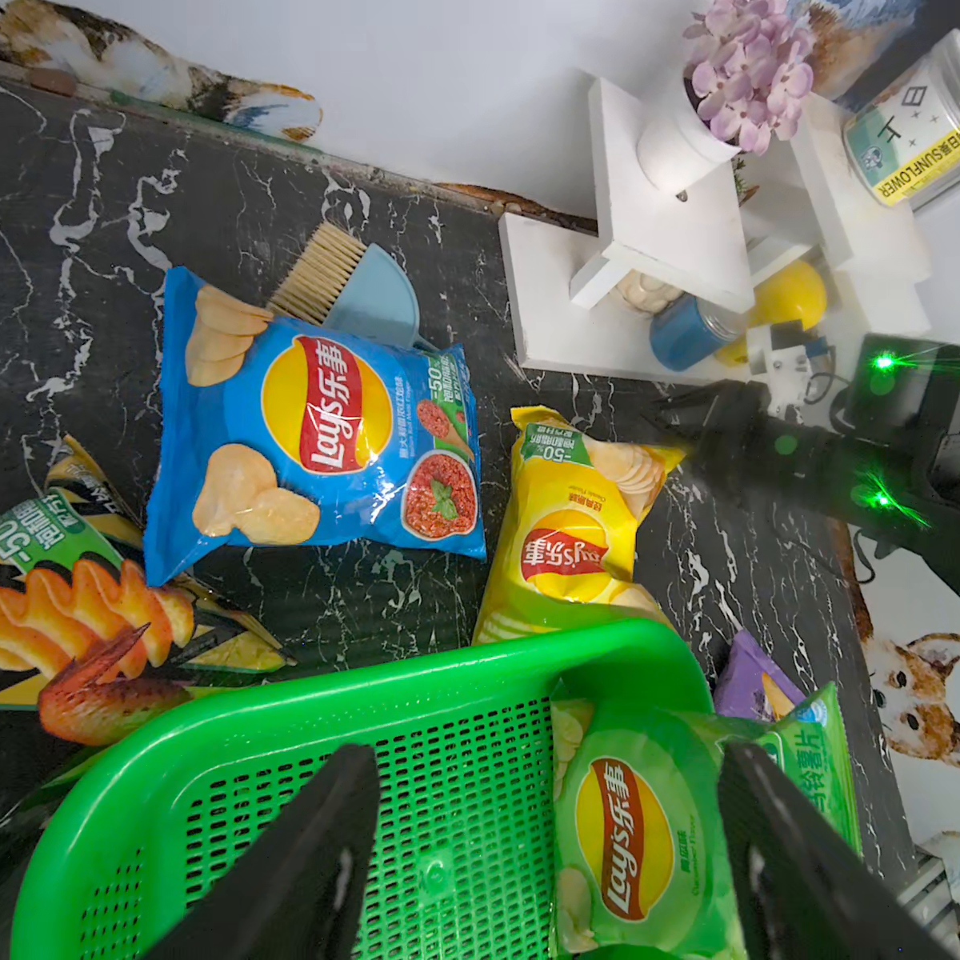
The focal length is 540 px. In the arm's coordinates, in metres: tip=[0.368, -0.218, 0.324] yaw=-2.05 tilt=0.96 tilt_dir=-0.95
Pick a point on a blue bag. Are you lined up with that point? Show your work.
Blue bag: pixel (355, 414)
Going straight down, the gripper lands at: (317, 712)
Offset right in the image ≈ 0.000 m
Offset up in the image ≈ 0.158 m
Image right, in the arm's axes = (cos(yaw), sin(yaw)) = (cos(-2.05), sin(-2.05)) = (-0.461, -0.887)
Image up, in the arm's axes = (-sin(yaw), cos(yaw)) = (0.887, -0.461)
Move = offset right · image right + offset up · image up = 0.000 · (-0.461, -0.887) + 0.158 · (0.887, -0.461) = (0.140, -0.073) m
Target = tip + move = (0.368, -0.218) + (0.140, -0.073) = (0.508, -0.291) m
Distance to move = √(0.140² + (-0.073)²) = 0.158 m
Lined up (within 0.02 m)? 0.158 ≥ 0.02, so no
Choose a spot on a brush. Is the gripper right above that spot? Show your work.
Brush: pixel (344, 288)
Going straight down, the gripper lands at: (317, 712)
Offset right in the image ≈ -0.007 m, ignoring height (the point only appears right of the landing spot because of the viewpoint)
Offset up in the image ≈ 0.289 m
Image right, in the arm's axes = (cos(yaw), sin(yaw)) = (cos(-2.05), sin(-2.05)) = (-0.461, -0.887)
Image up, in the arm's axes = (-sin(yaw), cos(yaw)) = (0.887, -0.461)
Move = offset right · image right + offset up · image up = -0.007 · (-0.461, -0.887) + 0.289 · (0.887, -0.461) = (0.260, -0.127) m
Target = tip + move = (0.368, -0.218) + (0.260, -0.127) = (0.628, -0.345) m
Distance to move = √(0.260² + (-0.127)²) = 0.289 m
Lined up (within 0.02 m)? 0.289 ≥ 0.02, so no
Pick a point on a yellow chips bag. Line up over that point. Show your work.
Yellow chips bag: pixel (584, 485)
Going straight down, the gripper lands at: (317, 712)
Offset right in the image ≈ 0.171 m
Offset up in the image ≈ 0.145 m
Image right, in the arm's axes = (cos(yaw), sin(yaw)) = (cos(-2.05), sin(-2.05)) = (-0.461, -0.887)
Image up, in the arm's axes = (-sin(yaw), cos(yaw)) = (0.887, -0.461)
Move = offset right · image right + offset up · image up = 0.171 · (-0.461, -0.887) + 0.145 · (0.887, -0.461) = (0.050, -0.219) m
Target = tip + move = (0.368, -0.218) + (0.050, -0.219) = (0.418, -0.437) m
Distance to move = √(0.050² + (-0.219)²) = 0.225 m
Lined up to begin with (within 0.02 m)? 0.225 ≥ 0.02, so no
